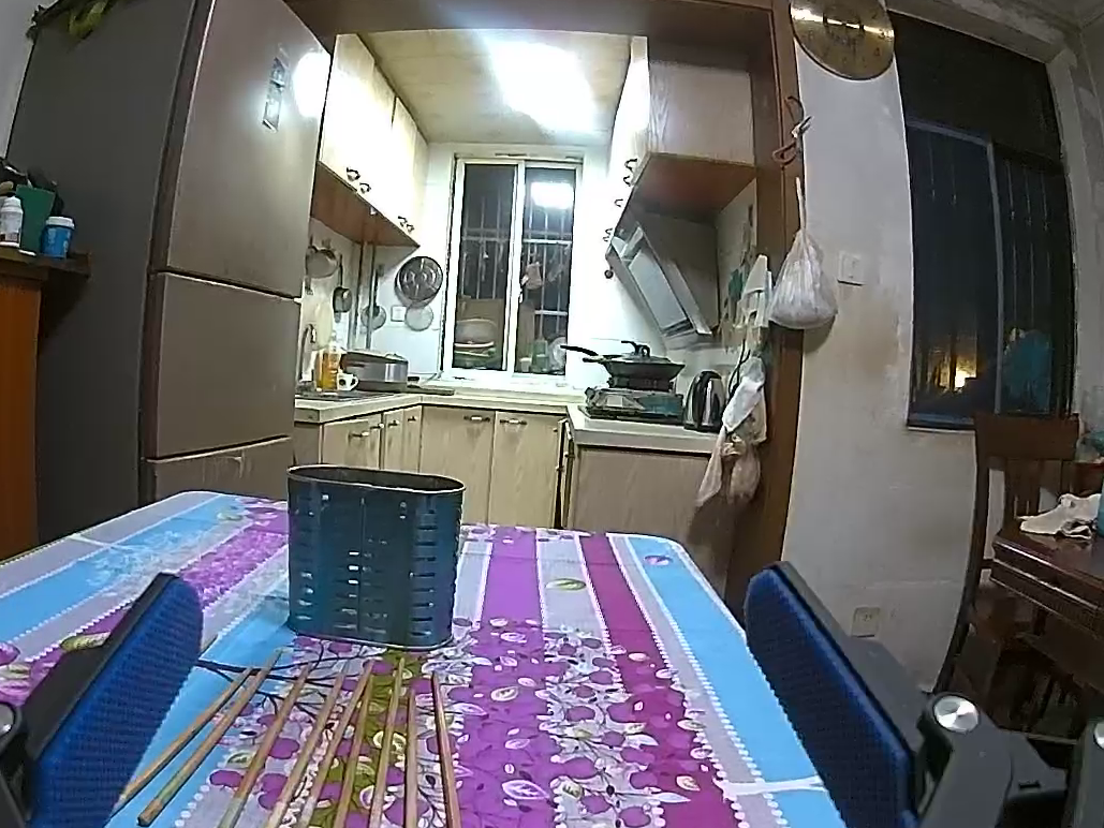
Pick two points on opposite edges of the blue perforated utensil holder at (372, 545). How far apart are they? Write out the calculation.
True span ≈ 14.3 cm
Opposite edges: (289, 550), (456, 564)
Span in pixels = √((456 − 289)² + (564 − 550)²) = 168 px
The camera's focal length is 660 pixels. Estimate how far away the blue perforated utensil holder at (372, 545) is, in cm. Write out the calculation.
Depth = focal length × true span ÷ span in pixels = 660 × 14.3 ÷ 168 = 56.2 cm
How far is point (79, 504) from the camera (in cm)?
115.7
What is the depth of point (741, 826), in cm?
29.1
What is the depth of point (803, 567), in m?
1.598
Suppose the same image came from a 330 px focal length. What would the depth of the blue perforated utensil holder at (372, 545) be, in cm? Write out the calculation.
Depth = focal length × true span ÷ span in pixels = 330 × 14.3 ÷ 168 = 28.1 cm
